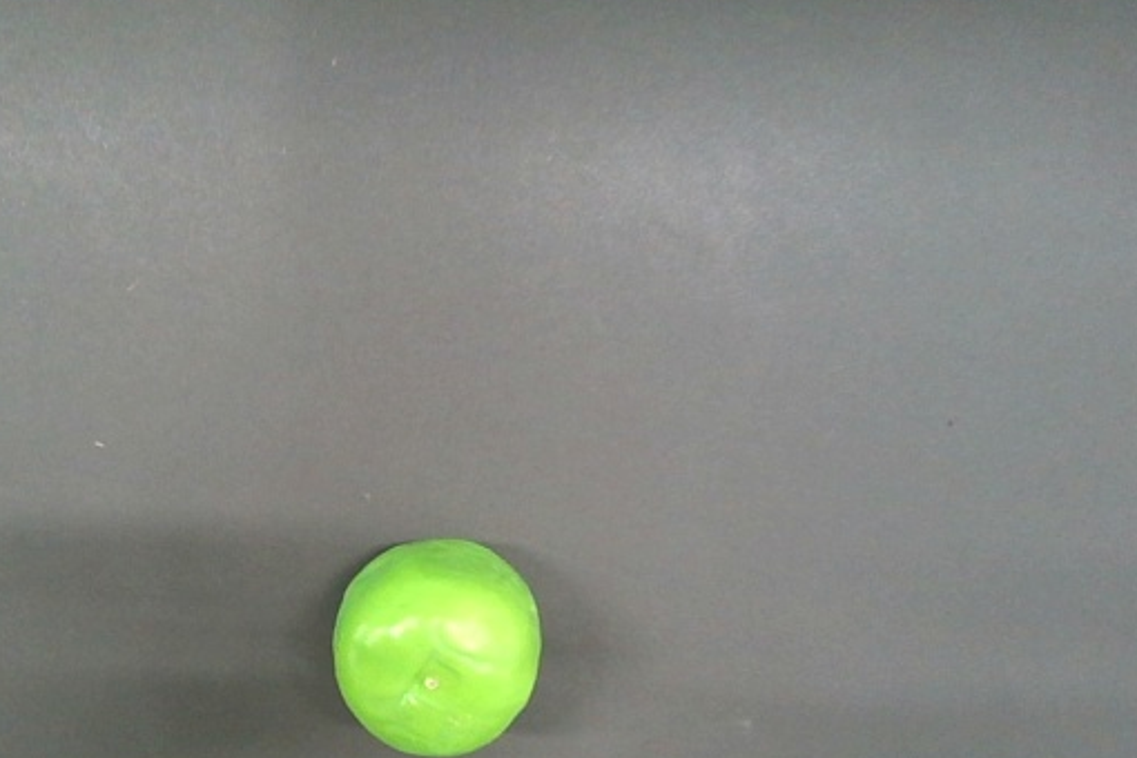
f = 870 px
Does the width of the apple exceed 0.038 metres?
yes
